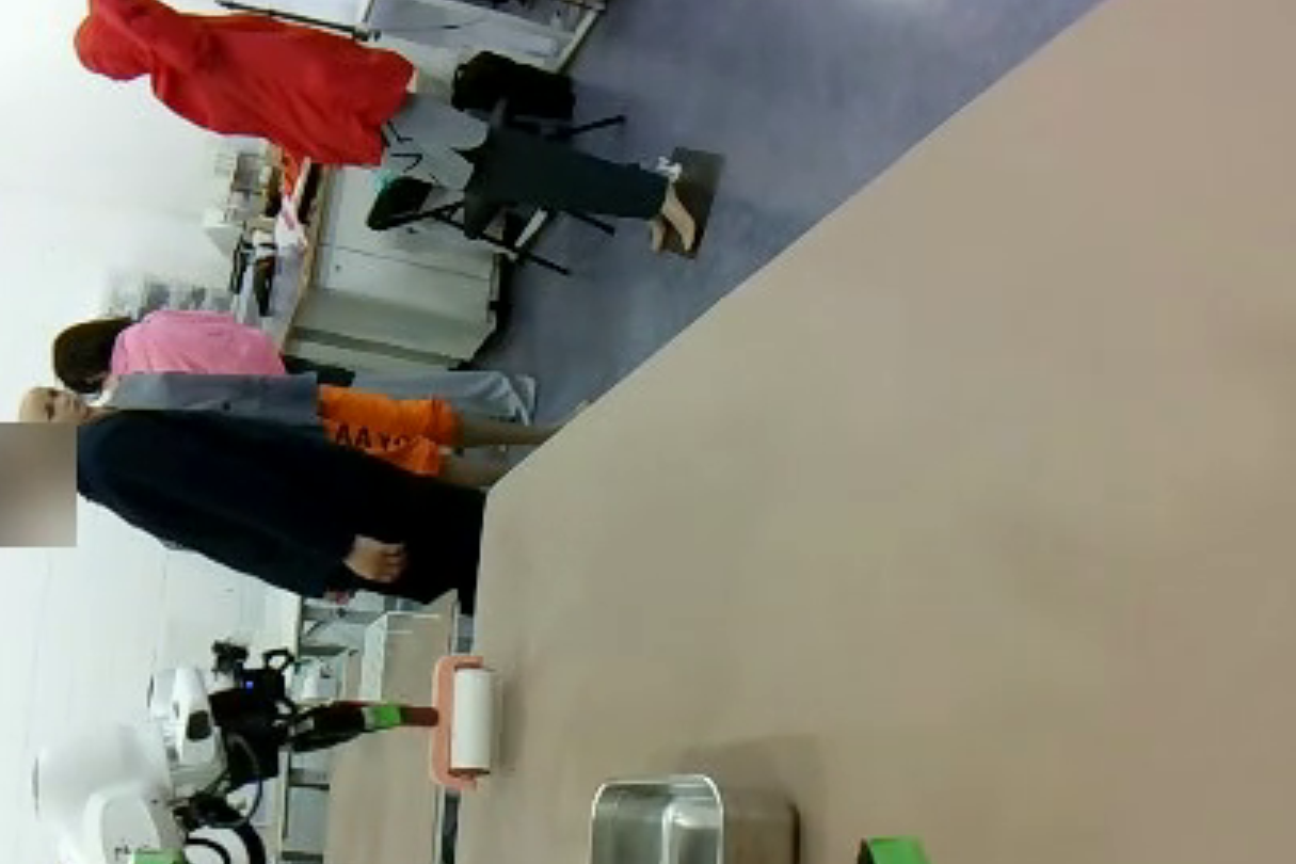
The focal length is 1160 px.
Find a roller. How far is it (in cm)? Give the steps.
Location: (465, 689)
Opposite edges: (462, 657), (462, 788)
Apparent span = 788 - 657 = 131 px
Real span ≈ 13.4 cm
Distance from the camera = focal length * real span / apparent span = 1160 * 13.4 / 131 = 118.7 cm
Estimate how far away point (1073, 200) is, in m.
0.487
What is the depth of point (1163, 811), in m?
0.398
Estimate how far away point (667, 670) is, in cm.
82.7
